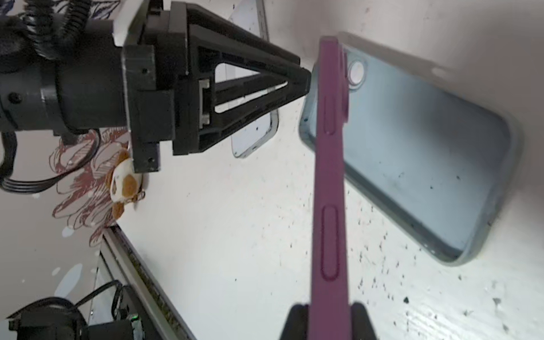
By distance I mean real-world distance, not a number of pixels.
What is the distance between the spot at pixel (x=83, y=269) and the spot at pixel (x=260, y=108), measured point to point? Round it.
~0.70 metres
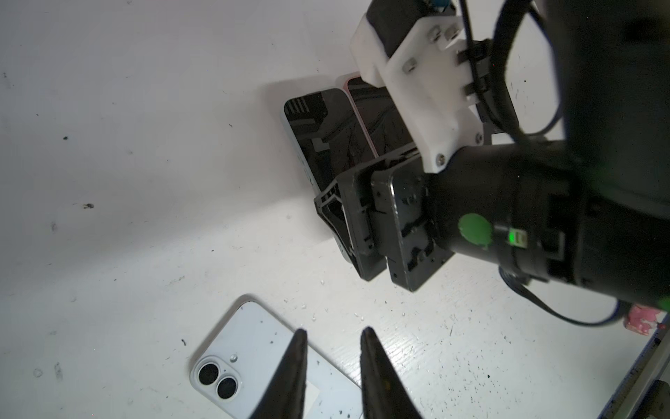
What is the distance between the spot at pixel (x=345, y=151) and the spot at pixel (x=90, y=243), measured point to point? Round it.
~0.23 metres
